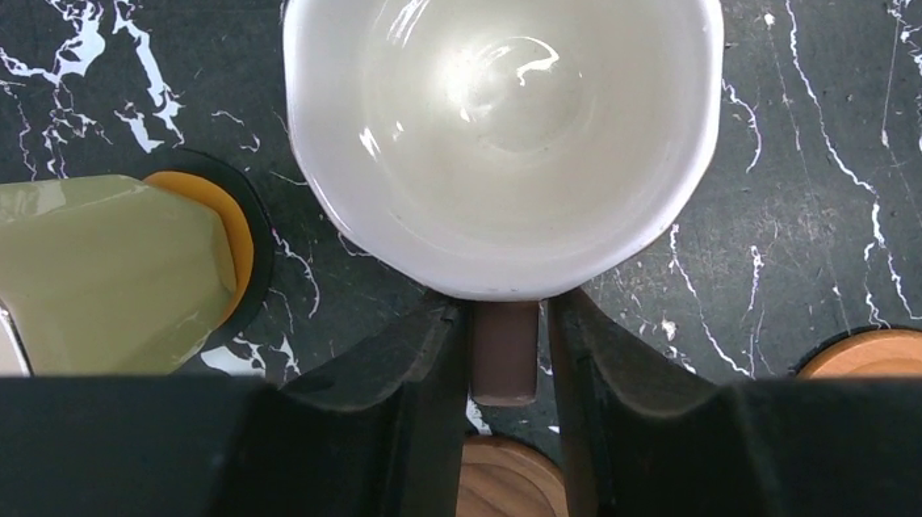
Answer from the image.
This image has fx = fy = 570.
Reading the photo right to left like a line of Arabic text, do you come to the brown coaster at x=889, y=352 before or after the photo's centre?
Answer: before
Pulling the brown coaster at x=889, y=352 toward the side edge of the photo it's closest to: right or left?
Answer: right
